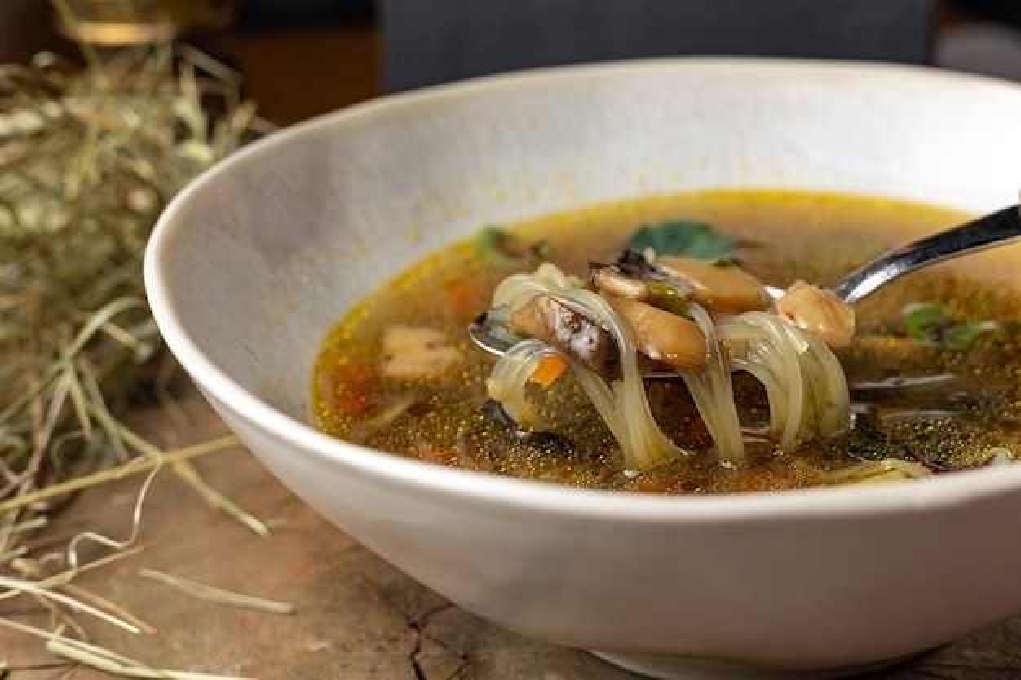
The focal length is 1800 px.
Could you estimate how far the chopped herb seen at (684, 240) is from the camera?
I'd estimate 0.442 m.
